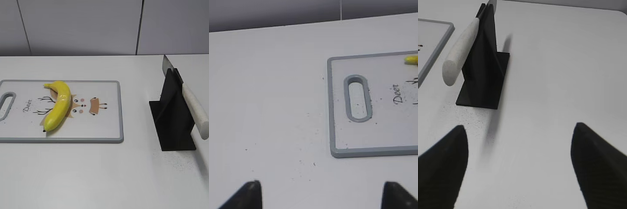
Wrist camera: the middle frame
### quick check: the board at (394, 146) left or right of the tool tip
To line up with the board at (394, 146), the gripper must shift right.

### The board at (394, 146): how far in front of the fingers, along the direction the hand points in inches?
The approach-axis offset between the TCP and the board at (394, 146) is 11.2 inches.

